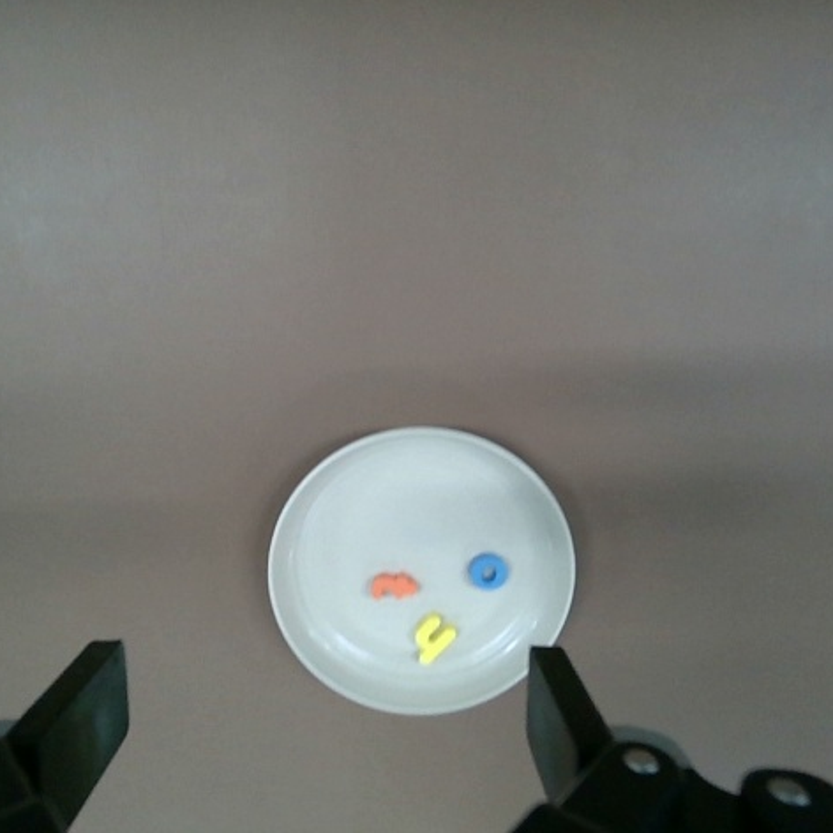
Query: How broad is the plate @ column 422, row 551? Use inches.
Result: 7.8 inches
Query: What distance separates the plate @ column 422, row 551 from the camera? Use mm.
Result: 459 millimeters
